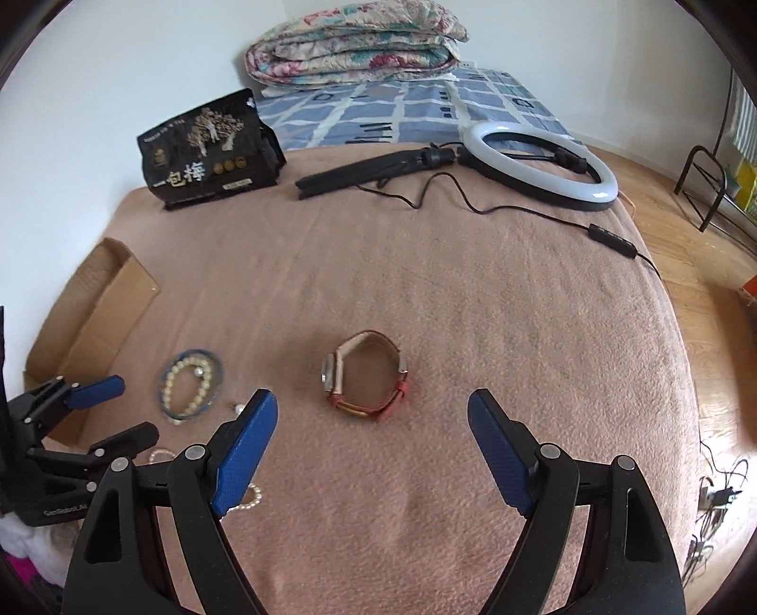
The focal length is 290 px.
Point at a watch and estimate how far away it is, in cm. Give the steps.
Location: (332, 372)
Edges: (340, 345), (392, 411)
Size in the image = sqrt((392 - 340)**2 + (411 - 345)**2) = 84 px
Actual size ~ 5.7 cm
Depth = focal length * actual size / size in the image = 290 * 5.7 / 84 = 19.7 cm
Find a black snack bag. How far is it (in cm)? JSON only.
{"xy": [216, 150], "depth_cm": 31.9}
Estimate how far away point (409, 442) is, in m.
0.17
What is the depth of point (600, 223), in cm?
26.4
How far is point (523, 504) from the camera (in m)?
0.06
